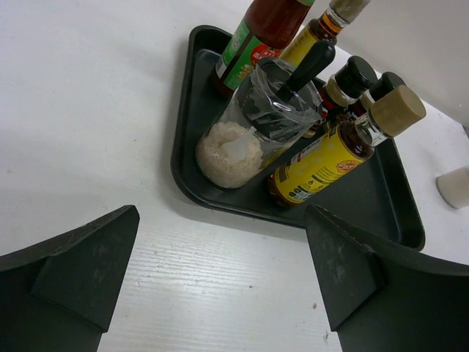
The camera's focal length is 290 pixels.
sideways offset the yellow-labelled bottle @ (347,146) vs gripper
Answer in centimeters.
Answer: right: 9.7
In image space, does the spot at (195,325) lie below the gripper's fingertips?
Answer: yes
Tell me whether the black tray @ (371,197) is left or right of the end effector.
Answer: right
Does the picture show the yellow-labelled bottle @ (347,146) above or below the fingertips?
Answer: above
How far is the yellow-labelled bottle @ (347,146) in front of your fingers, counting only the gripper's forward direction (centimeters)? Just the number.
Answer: 7.9
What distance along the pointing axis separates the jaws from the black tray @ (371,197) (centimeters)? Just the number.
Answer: 14.6
